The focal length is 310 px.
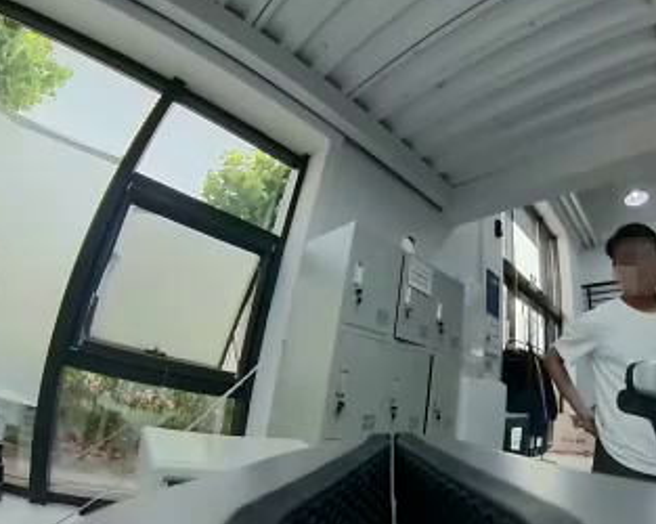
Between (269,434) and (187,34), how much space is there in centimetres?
206.5

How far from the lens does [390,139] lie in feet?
7.244

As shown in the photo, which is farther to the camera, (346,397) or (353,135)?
(353,135)

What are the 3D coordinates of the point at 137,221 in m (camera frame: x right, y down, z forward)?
(-1.016, -0.223, 1.617)

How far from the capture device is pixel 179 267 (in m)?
1.720

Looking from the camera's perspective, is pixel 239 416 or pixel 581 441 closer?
pixel 239 416

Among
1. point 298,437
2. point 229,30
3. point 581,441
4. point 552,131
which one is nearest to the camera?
point 298,437

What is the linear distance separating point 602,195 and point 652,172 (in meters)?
5.402

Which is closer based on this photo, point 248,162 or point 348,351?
point 348,351

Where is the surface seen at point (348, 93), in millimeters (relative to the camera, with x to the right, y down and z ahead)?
(109, -1121, 1987)

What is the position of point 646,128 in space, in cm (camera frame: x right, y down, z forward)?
(198.5, -92.8, 133.8)

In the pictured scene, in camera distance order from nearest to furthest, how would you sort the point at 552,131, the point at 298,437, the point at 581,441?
the point at 298,437
the point at 552,131
the point at 581,441

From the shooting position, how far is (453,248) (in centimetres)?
267.1

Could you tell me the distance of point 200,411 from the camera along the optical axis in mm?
1581

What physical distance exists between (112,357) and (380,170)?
1.985m

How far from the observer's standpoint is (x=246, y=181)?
6.507ft

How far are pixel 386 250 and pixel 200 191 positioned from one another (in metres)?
1.121

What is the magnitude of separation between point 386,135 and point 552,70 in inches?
46.02

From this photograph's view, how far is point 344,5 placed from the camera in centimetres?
144.9

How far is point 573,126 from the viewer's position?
1697 millimetres

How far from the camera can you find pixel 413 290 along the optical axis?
1495mm

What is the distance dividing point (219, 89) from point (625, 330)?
2320 millimetres

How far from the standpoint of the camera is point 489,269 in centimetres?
303.1
